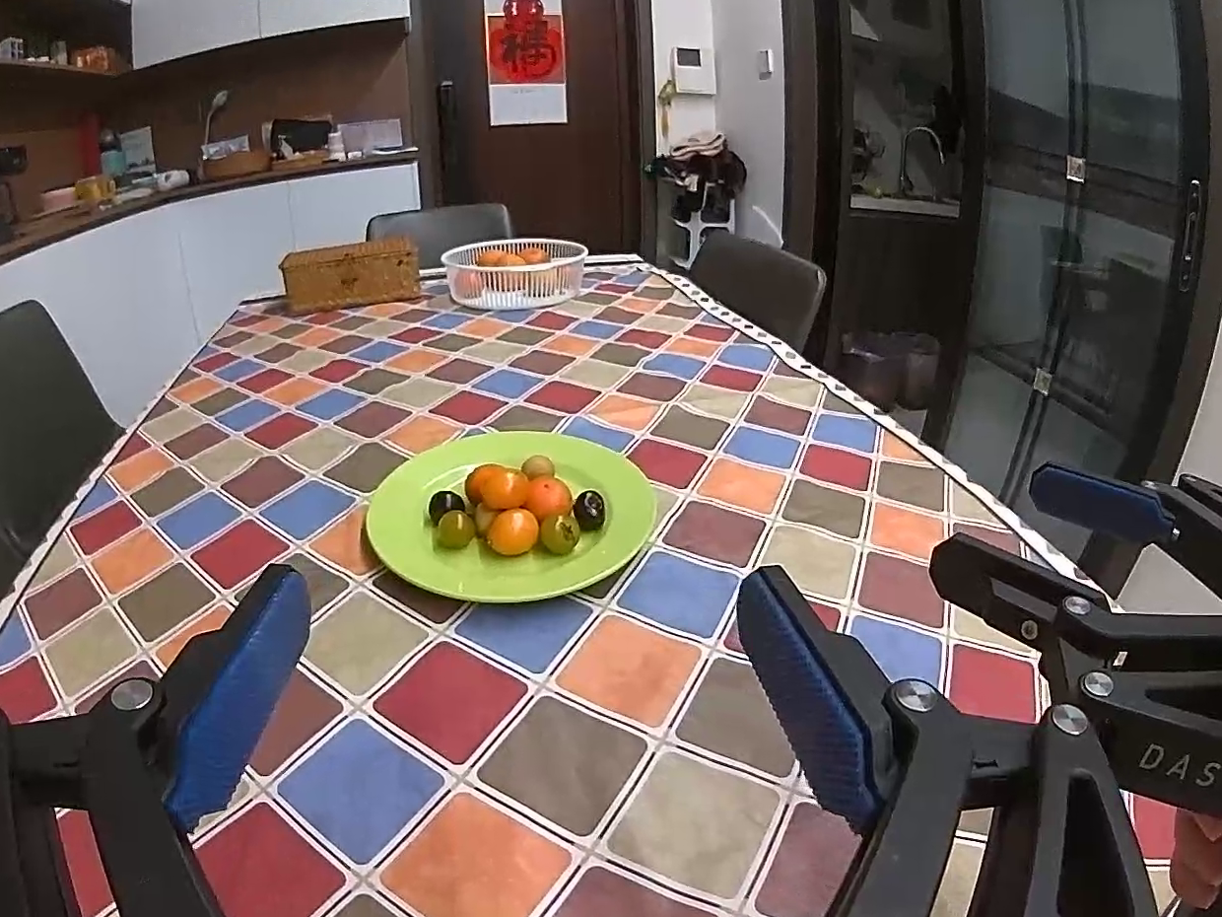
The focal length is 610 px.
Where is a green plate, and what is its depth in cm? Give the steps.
Location: (610, 527)
Opposite edges: (364, 517), (655, 517)
Size in pixels = 655 − 364 = 291 px
Actual size ≈ 21.8 cm
Distance from the camera = focal length × actual size / size in pixels = 610 × 21.8 / 291 = 45.7 cm
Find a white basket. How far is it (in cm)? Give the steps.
Location: (516, 275)
Opposite edges: (445, 274), (582, 274)
Size in pixels = 582 − 445 = 137 px
Actual size ≈ 23.4 cm
Distance from the camera = focal length × actual size / size in pixels = 610 × 23.4 / 137 = 104.2 cm
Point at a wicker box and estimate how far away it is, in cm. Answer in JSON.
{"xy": [348, 275], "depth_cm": 103.8}
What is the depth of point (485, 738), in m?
0.288
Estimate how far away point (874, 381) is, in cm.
202.7
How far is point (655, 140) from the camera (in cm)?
229.0
